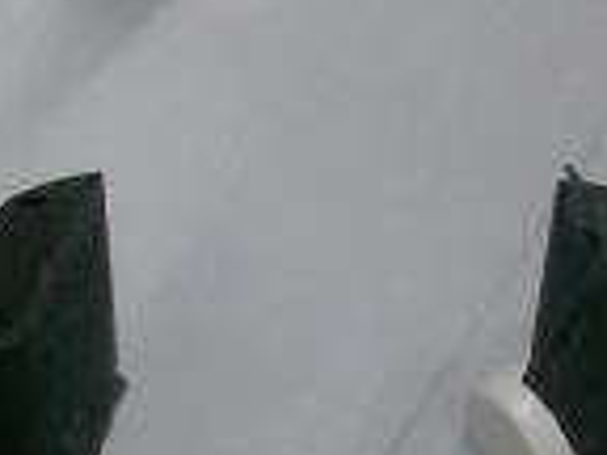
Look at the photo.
the surface at 82,136 depth (from camera): 243 mm
the surface at 305,195 distance to camera: 237 mm
range to the surface at 461,301: 223 mm
farthest of the surface at 35,402 and the surface at 503,157: the surface at 503,157
extra camera distance the surface at 77,23 compared to the surface at 276,351: 52 mm
measured distance the surface at 82,136 to the surface at 35,402: 171 mm
